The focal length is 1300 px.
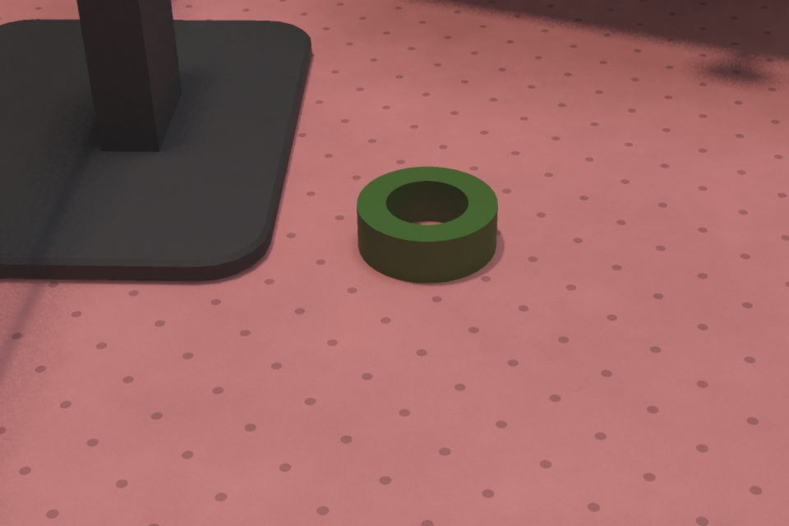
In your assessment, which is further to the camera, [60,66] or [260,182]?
[60,66]

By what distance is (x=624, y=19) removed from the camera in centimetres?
68.4

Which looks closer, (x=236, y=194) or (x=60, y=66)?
(x=236, y=194)

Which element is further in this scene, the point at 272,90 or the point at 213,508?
the point at 272,90

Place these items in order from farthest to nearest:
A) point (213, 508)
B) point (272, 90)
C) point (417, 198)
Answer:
1. point (272, 90)
2. point (417, 198)
3. point (213, 508)

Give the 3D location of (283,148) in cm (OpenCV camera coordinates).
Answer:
(-4.7, -4.9, 55.7)

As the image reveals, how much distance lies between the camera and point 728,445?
1.361 feet

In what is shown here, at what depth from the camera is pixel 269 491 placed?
0.401 meters

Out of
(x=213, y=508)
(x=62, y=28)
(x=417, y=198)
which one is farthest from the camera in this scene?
(x=62, y=28)

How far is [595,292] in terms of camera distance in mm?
484

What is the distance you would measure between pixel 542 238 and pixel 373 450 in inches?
5.41

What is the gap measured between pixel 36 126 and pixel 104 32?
73 mm

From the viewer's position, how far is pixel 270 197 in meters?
0.523

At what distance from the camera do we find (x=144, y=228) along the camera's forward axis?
0.506 meters

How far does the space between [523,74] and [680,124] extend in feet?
0.280

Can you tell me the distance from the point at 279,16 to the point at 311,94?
92mm

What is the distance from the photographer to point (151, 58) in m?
0.539

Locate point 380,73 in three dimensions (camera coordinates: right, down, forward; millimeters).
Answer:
(-7, -93, 636)

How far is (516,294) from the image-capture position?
0.483 m

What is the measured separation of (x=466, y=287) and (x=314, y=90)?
0.175m

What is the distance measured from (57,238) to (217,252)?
0.064 m

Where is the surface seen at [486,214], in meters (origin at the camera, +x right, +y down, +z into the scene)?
(0.035, -0.019, 0.494)

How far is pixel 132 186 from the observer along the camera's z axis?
0.532 m
